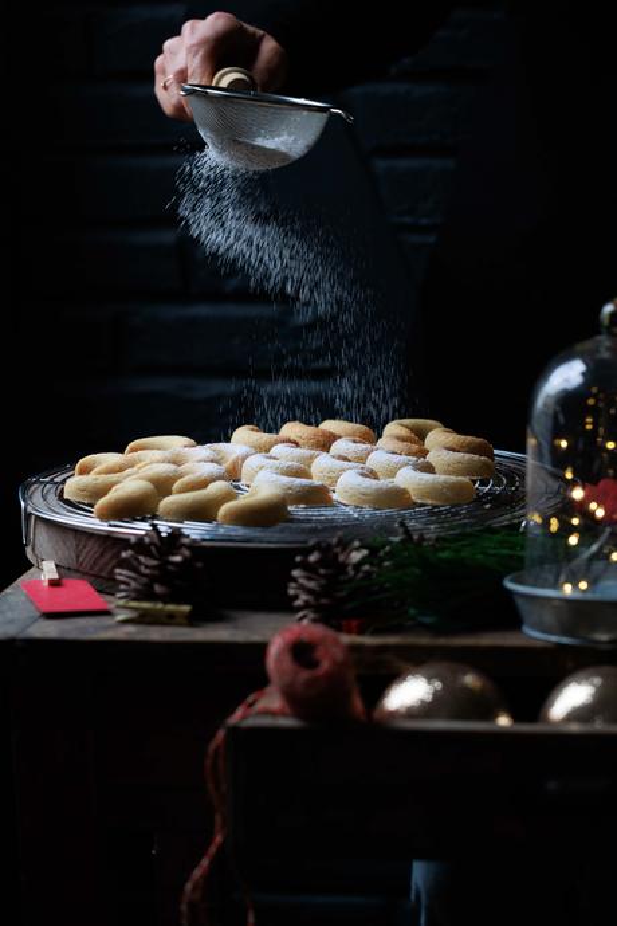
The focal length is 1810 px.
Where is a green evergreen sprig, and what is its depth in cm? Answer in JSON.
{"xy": [432, 583], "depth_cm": 94.4}
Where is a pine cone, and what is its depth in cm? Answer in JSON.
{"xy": [162, 571], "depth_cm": 97.3}
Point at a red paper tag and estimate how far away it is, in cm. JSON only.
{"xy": [65, 596], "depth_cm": 99.9}
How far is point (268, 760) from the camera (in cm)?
79.1
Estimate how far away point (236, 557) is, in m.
0.98
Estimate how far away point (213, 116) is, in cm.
122.7
